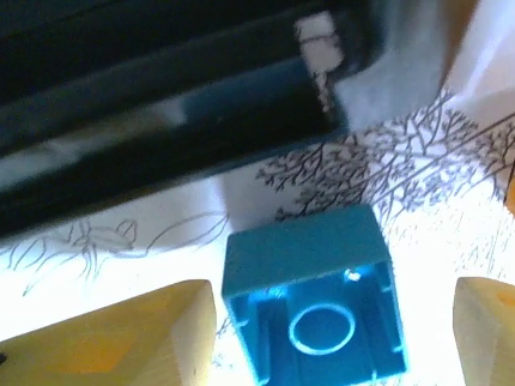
vertical offset of the small blue plastic lego brick located at [307, 293] from the tool axis in the tool frame? No need to be exact. Reply in plain English.
Answer: Nudge it 3 mm up.
Relative to my fingertips, how far to the side is the small blue plastic lego brick located at [307, 293]? No need to be exact. Reply in plain English.
Answer: Maybe 5 mm to the left.
Camera-to-small blue plastic lego brick located at [307, 293] range? No need to be exact. Reply in plain English.
Answer: Around 90 mm.
